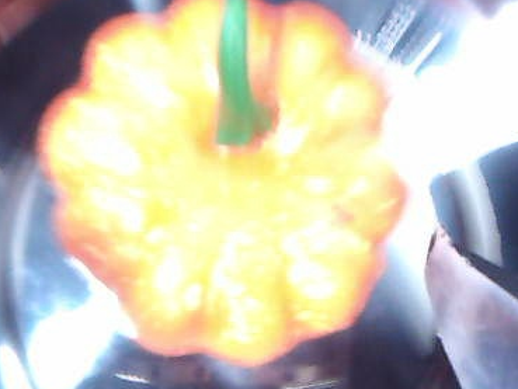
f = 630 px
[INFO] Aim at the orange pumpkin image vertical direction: Up.
